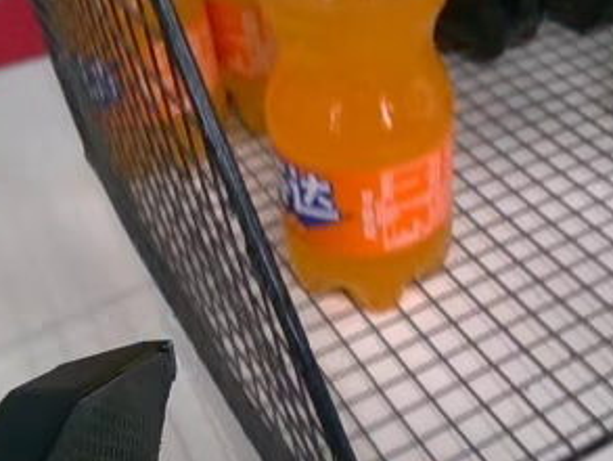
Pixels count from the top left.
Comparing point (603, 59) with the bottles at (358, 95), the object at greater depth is point (603, 59).
